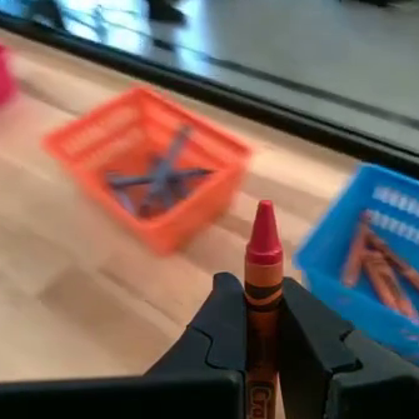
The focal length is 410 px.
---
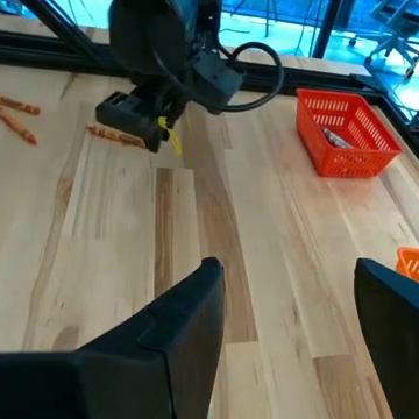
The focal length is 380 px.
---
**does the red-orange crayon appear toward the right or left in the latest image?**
Left.

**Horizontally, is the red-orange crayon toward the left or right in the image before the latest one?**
Right.

